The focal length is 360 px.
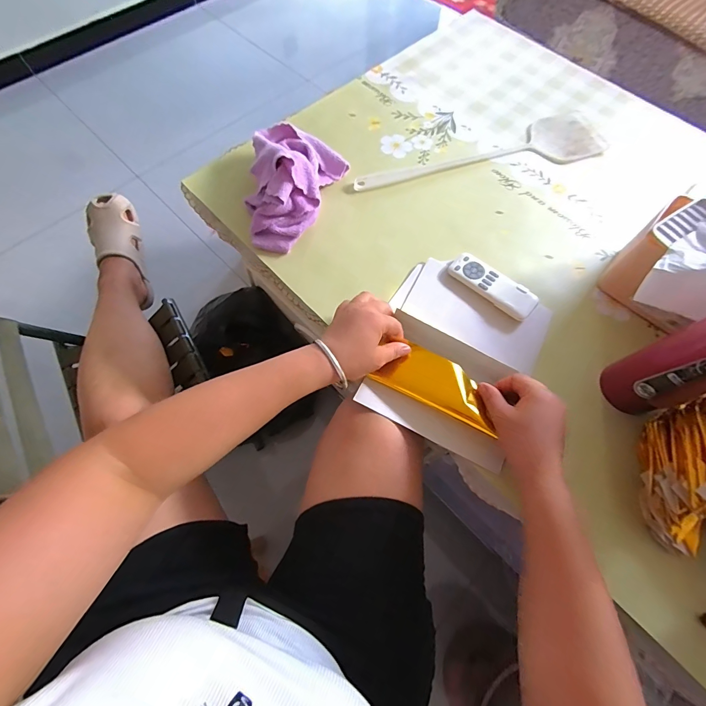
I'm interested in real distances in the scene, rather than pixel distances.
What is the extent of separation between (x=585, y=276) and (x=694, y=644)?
0.433m

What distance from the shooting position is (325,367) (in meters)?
0.372

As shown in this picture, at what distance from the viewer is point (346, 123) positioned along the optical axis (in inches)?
25.13

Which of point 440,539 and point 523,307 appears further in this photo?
point 440,539

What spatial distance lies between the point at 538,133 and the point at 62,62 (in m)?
1.984

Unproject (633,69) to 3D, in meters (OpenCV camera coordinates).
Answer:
(0.753, -0.759, 0.952)

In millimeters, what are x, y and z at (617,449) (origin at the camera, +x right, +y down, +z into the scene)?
(324, 118, 434)

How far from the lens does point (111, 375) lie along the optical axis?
59.6cm

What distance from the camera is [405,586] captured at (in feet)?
1.462

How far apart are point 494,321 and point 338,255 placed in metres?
0.244

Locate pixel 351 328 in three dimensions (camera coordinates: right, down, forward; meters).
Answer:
(-0.002, -0.027, 0.395)

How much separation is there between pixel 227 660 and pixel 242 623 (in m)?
0.105

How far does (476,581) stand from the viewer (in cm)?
84.3

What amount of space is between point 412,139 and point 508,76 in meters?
0.271

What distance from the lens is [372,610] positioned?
0.444m

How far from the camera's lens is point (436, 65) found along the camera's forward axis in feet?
2.337

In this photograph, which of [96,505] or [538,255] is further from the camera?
[538,255]

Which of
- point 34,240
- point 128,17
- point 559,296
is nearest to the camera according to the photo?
point 559,296

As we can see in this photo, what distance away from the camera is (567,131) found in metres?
0.643

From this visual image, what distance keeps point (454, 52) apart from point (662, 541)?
896 millimetres

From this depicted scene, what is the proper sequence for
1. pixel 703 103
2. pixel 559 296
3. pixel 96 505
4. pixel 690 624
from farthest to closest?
1. pixel 703 103
2. pixel 559 296
3. pixel 690 624
4. pixel 96 505

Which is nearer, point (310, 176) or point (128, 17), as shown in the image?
point (310, 176)

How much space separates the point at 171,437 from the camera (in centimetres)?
30.6
